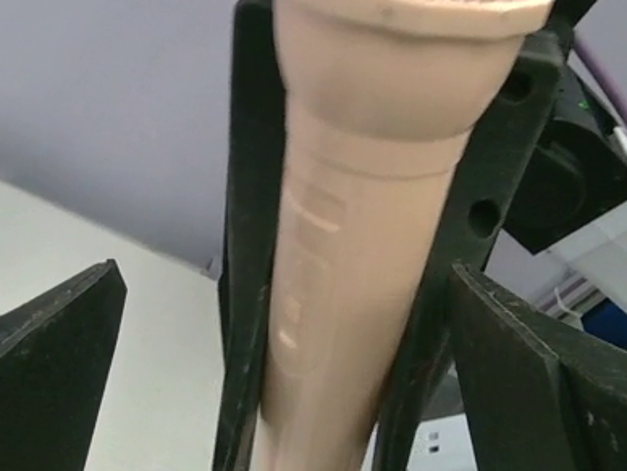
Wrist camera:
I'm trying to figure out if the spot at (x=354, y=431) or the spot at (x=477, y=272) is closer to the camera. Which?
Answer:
Should be the spot at (x=477, y=272).
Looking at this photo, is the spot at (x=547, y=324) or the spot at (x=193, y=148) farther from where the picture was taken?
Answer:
The spot at (x=193, y=148) is further away.
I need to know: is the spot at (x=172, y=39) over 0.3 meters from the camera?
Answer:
Yep.
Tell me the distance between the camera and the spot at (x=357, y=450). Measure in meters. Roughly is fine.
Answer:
Its depth is about 0.17 meters.
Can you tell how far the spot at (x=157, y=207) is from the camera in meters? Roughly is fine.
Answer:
Roughly 0.73 meters.
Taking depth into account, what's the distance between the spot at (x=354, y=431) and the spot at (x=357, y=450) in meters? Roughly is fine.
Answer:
It's about 0.01 meters.
